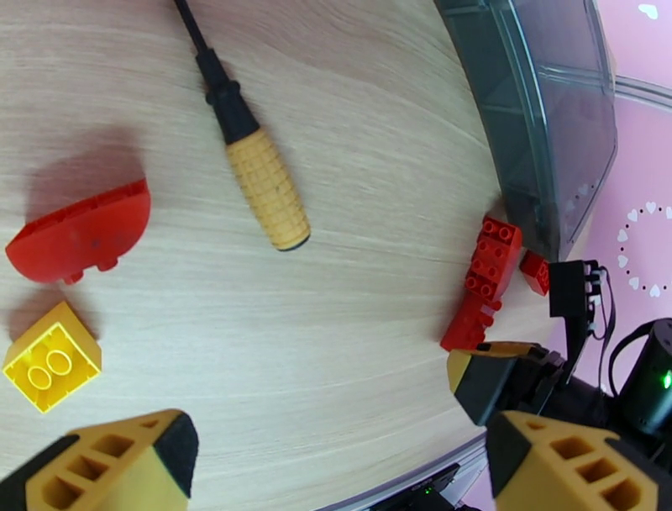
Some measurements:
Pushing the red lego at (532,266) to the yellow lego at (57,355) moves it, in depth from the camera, closer
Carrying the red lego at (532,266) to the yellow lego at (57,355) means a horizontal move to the left in the frame.
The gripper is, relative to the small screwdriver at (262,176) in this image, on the right.
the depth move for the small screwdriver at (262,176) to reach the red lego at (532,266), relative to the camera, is farther
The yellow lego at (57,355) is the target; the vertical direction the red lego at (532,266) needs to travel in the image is down.
